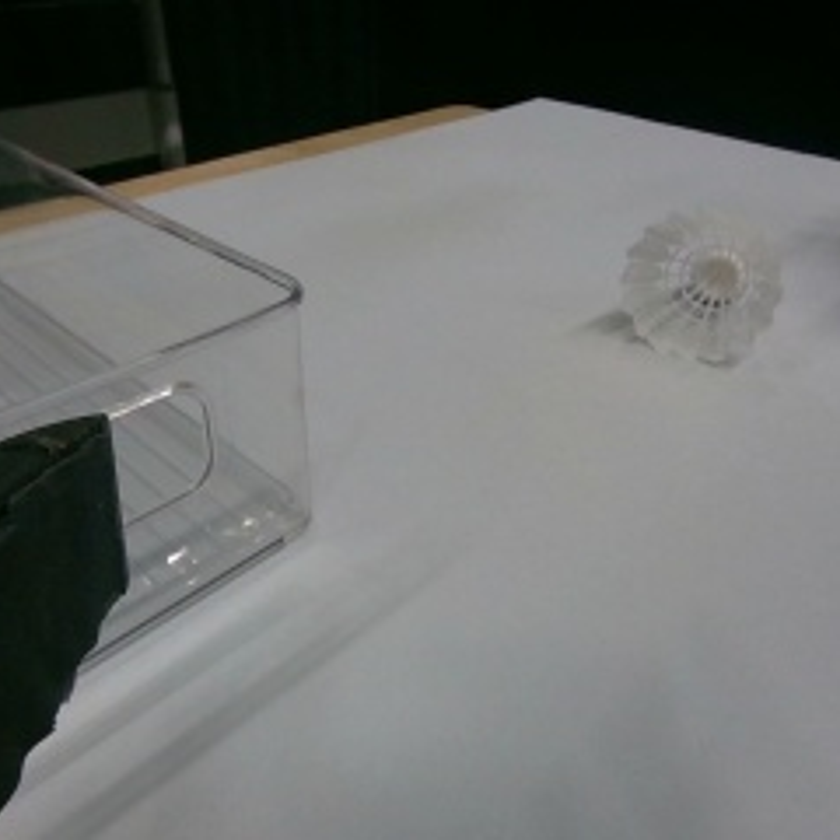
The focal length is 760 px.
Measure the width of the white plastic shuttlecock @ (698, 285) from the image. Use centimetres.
6.1

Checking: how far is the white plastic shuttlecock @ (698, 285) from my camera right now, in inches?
12.5

